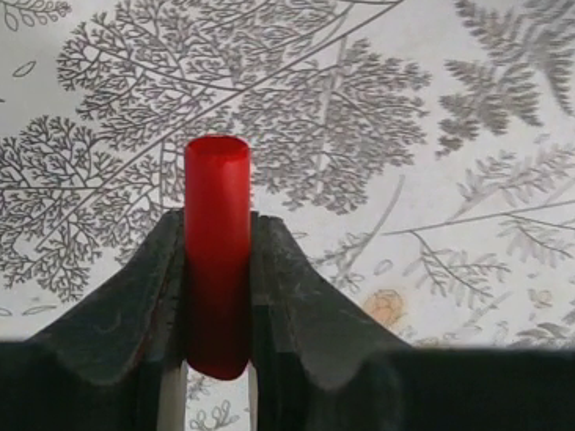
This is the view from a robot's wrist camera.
The red-tipped marker at x=214, y=153 — how wide is it in reality in inches? Answer in a sentence.
=> The red-tipped marker at x=214, y=153 measures 0.4in across.
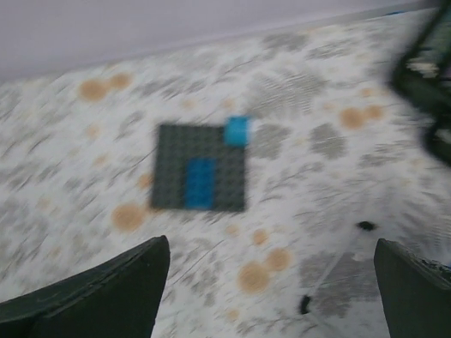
The blue brick at x=200, y=169 — how wide is it in reality in inches? Answer in a sentence.
=> The blue brick at x=200, y=169 measures 1.4in across.
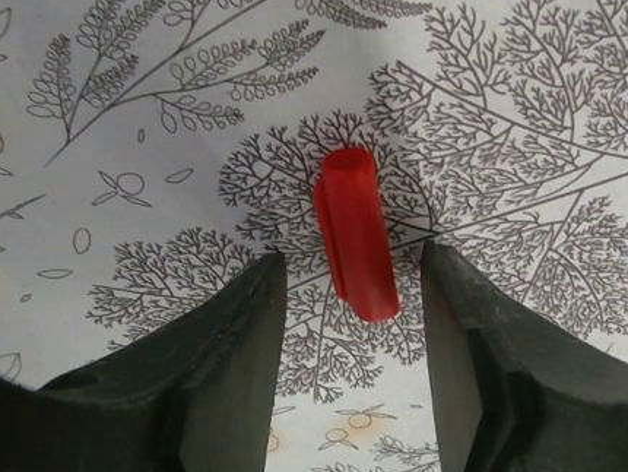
The red marker at x=349, y=217 — how wide is it in reality in inches? Answer in a sentence.
=> The red marker at x=349, y=217 measures 0.6in across.
